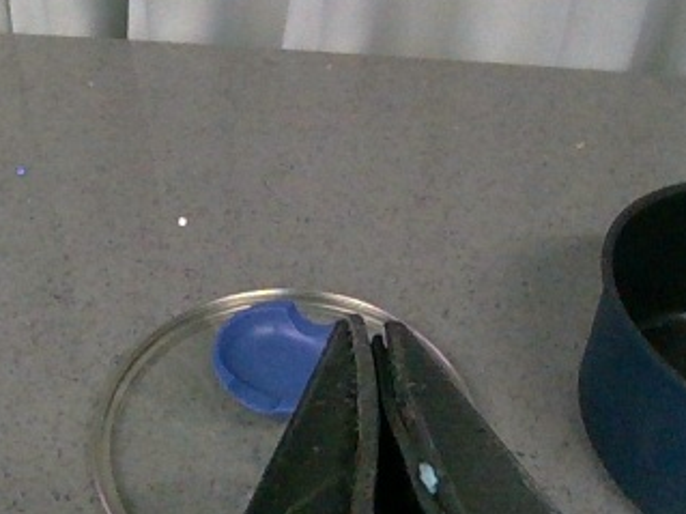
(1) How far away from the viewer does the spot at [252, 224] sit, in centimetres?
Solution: That's 50.8 centimetres.
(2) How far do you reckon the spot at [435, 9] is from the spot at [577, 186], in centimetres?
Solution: Roughly 21.8 centimetres in a straight line.
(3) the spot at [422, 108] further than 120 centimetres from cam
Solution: no
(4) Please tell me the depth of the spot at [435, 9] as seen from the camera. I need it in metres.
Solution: It's about 0.693 metres away.
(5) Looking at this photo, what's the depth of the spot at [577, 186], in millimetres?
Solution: About 560 millimetres.
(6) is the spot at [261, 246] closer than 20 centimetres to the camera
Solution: no
